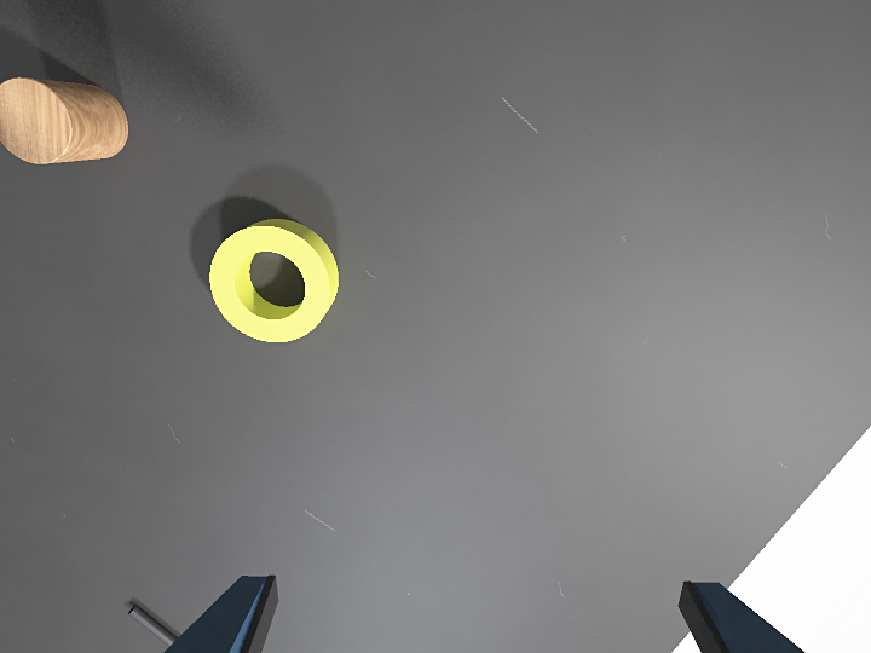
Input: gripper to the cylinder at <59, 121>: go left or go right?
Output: left
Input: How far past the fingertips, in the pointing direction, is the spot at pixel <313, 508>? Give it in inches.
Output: about 6.6in
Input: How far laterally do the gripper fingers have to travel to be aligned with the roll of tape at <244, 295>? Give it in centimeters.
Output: left by 9.8cm
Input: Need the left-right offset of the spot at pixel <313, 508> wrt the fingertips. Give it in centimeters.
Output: left by 7.8cm
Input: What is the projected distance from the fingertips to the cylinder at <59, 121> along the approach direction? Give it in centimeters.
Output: about 13.3cm
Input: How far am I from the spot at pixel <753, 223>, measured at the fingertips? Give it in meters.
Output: about 0.217m
